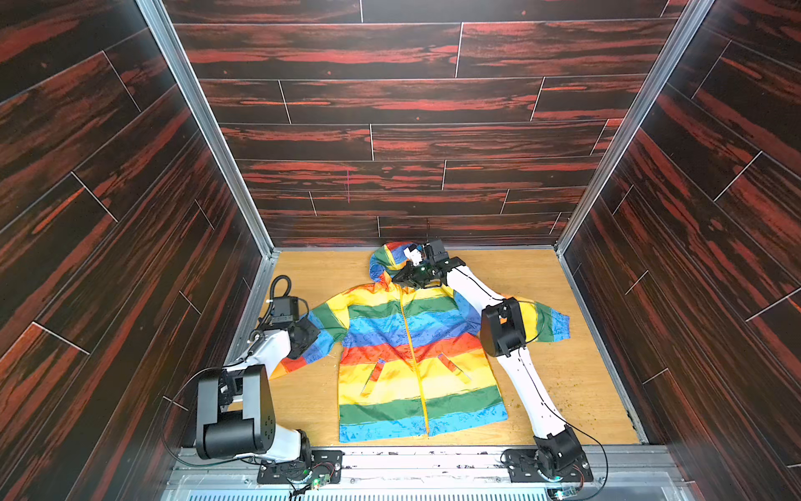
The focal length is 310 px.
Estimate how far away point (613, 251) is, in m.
0.955
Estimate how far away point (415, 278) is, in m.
0.977
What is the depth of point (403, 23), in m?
0.692
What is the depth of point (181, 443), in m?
0.781
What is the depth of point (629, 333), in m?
0.896
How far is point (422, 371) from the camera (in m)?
0.906
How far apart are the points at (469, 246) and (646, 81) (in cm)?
68.6
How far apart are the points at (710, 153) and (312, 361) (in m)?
1.094
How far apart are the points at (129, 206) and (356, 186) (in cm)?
58.7
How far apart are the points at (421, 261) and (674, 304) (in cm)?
67.0
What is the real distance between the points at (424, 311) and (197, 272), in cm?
67.7
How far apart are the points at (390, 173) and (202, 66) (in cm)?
54.3
